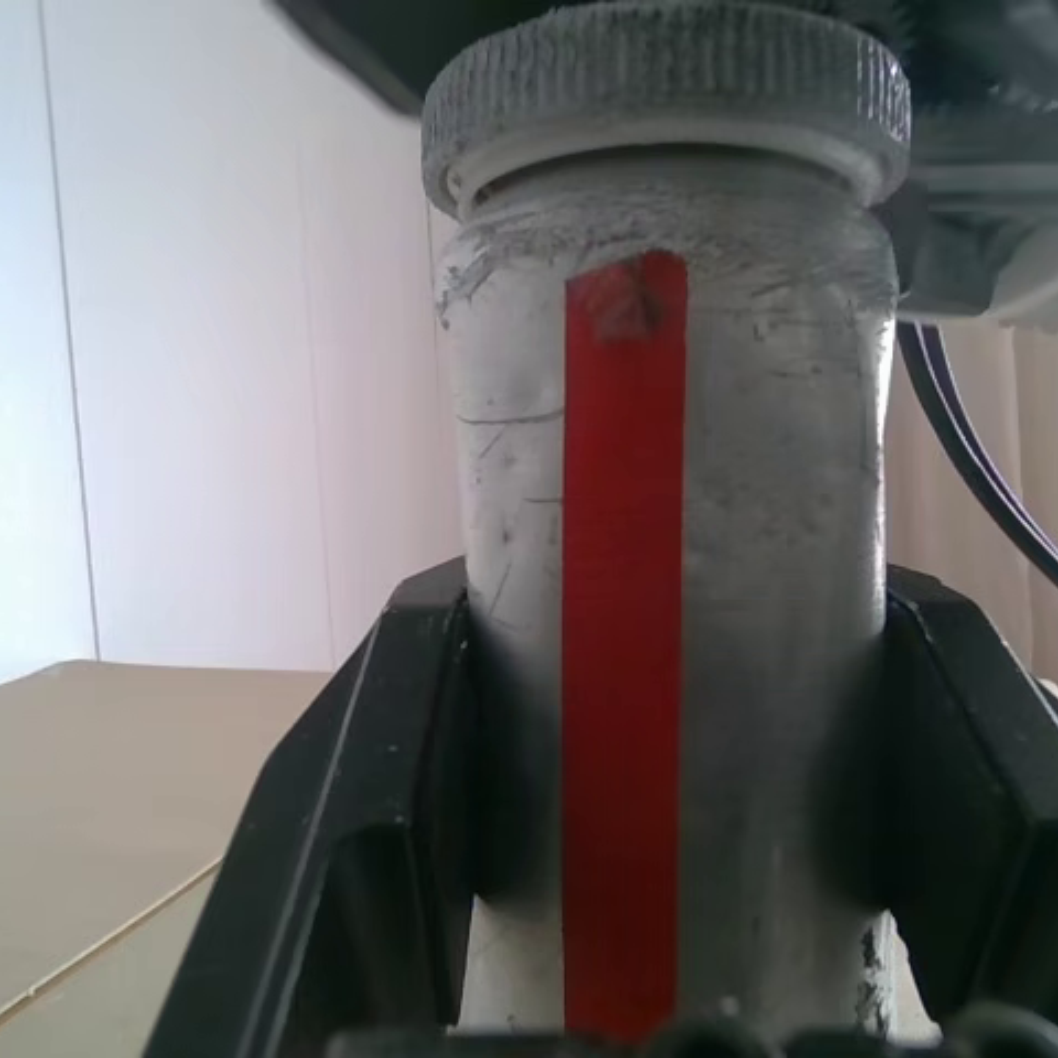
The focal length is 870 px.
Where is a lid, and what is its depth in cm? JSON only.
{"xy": [664, 100], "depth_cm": 6.1}
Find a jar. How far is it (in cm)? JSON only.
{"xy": [664, 662], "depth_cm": 6.7}
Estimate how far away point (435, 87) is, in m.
0.071
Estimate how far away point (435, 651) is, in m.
0.070
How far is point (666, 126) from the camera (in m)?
0.063
